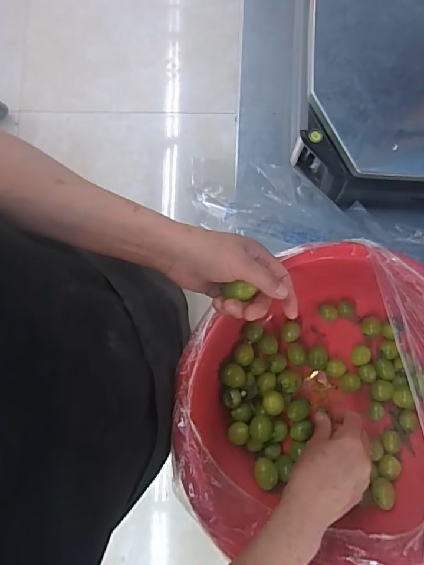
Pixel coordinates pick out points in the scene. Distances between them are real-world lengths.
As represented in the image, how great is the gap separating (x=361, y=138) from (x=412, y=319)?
19.9 cm

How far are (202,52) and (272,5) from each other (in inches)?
35.83

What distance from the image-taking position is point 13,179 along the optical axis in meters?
0.356

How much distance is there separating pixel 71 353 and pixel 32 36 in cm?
156.9

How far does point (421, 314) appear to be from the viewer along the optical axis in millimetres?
433

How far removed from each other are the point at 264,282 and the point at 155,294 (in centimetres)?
16.0

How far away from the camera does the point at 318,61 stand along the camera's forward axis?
0.412 meters

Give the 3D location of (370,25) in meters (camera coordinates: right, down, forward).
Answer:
(0.171, -0.279, 0.407)

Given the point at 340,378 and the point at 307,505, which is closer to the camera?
the point at 307,505

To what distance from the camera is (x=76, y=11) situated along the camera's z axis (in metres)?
1.414

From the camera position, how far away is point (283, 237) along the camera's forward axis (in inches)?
21.25

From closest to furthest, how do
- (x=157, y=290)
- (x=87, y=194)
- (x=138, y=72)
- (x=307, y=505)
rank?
(x=87, y=194), (x=307, y=505), (x=157, y=290), (x=138, y=72)

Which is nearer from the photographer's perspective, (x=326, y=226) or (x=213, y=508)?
(x=213, y=508)

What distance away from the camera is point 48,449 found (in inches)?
9.76

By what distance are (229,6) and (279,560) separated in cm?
159.6

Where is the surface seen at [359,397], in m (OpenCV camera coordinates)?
(0.187, 0.140, 0.537)

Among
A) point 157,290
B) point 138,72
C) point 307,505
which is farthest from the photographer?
point 138,72

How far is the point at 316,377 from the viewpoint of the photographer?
555mm

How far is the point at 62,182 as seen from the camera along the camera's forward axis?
369 millimetres

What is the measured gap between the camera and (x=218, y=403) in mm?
530

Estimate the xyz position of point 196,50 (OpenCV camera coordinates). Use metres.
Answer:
(-0.052, -0.813, 1.384)

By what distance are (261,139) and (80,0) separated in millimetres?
1275
